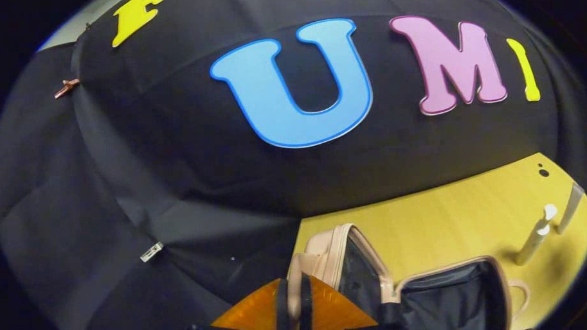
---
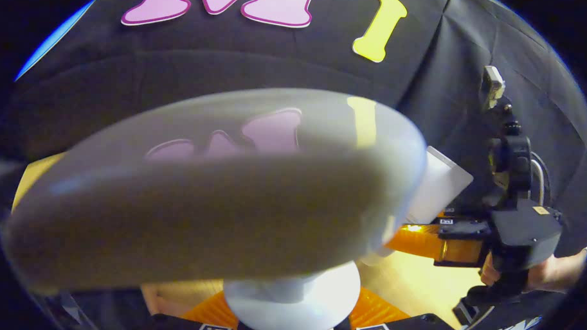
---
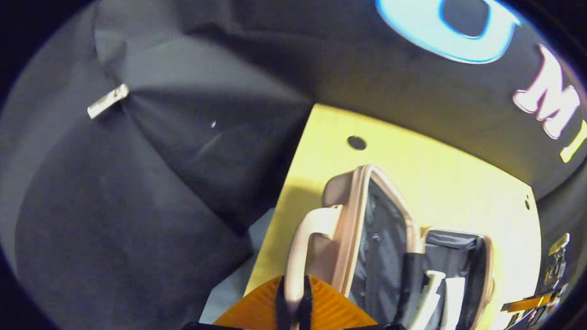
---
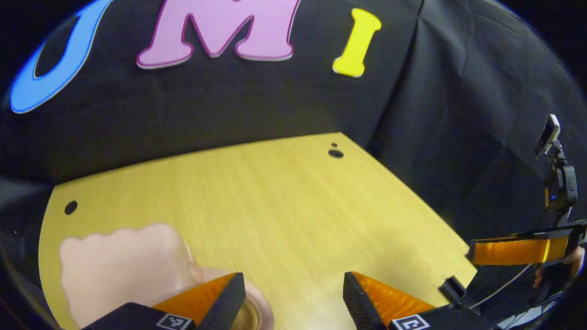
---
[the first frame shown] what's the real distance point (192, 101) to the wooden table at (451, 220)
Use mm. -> approximately 774 millimetres
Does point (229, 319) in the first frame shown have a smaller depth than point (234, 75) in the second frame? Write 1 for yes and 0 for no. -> 1
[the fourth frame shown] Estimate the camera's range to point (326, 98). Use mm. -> approximately 618 millimetres
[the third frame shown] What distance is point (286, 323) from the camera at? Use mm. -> approximately 66 millimetres
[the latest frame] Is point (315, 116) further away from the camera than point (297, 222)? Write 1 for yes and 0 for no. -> 1
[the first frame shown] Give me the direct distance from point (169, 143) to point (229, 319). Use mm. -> approximately 553 millimetres
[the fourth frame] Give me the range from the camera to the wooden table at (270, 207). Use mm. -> approximately 413 millimetres
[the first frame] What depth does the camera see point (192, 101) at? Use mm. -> approximately 442 millimetres
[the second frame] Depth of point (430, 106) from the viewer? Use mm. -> approximately 677 millimetres
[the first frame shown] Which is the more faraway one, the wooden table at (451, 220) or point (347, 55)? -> the wooden table at (451, 220)
